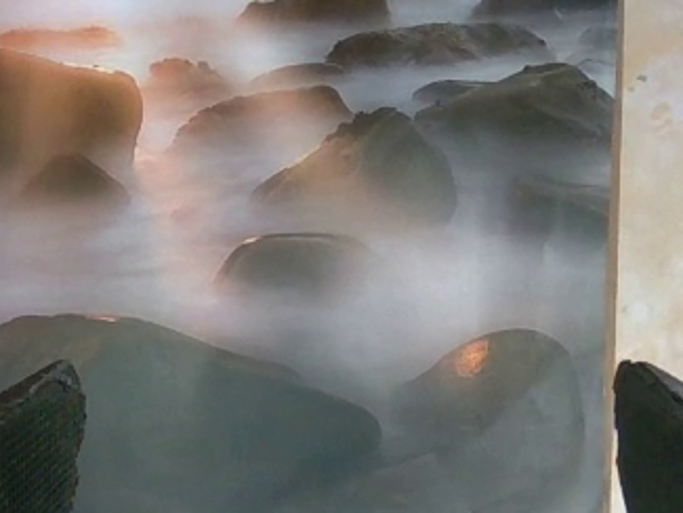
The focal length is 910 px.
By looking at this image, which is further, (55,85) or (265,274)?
(265,274)

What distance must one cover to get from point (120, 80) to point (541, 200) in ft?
0.419

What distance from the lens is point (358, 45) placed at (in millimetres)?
248

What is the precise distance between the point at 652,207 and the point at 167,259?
0.154 meters

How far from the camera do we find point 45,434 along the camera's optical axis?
0.423 feet

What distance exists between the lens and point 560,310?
0.288 metres

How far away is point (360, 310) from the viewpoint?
0.880 feet

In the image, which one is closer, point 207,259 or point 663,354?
point 207,259

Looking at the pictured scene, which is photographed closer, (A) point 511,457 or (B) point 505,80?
(B) point 505,80

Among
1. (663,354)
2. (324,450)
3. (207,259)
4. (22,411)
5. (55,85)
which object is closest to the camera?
(22,411)

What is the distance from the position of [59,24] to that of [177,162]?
1.77 inches

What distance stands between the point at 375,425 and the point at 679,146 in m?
0.131

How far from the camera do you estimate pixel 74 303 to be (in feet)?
0.801

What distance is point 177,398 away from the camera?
0.259 metres

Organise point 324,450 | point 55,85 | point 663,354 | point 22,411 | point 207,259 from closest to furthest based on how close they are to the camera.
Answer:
point 22,411, point 55,85, point 207,259, point 324,450, point 663,354

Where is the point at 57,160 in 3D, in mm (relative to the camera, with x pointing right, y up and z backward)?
(-73, 25, -234)

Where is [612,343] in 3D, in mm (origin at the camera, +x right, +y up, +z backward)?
(89, -29, -297)

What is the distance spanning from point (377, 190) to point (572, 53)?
0.071 meters

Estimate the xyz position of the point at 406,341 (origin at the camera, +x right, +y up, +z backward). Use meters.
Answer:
(0.020, -0.026, -0.275)

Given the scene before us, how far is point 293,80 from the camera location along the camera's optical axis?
24.5 centimetres

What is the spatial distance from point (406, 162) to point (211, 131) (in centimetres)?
5.6

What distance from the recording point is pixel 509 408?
0.292 metres

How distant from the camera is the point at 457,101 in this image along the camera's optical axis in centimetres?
26.0
